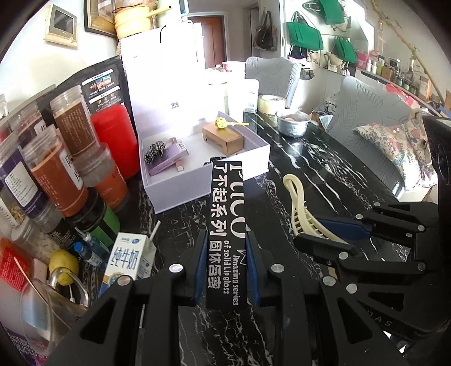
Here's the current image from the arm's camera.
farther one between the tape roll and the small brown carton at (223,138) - the tape roll
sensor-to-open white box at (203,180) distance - 27 cm
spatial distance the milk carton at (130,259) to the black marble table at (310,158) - 39 cm
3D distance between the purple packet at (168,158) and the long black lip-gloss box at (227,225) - 26 cm
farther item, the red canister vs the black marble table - the black marble table
